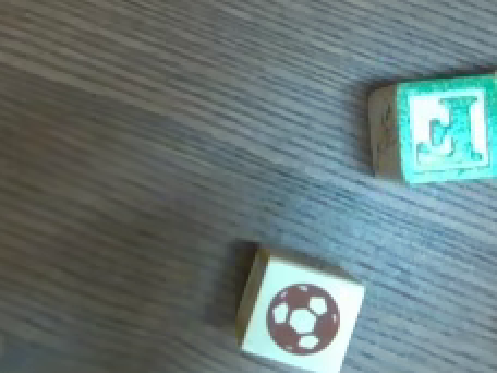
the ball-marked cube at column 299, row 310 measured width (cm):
3
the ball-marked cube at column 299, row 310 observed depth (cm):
21
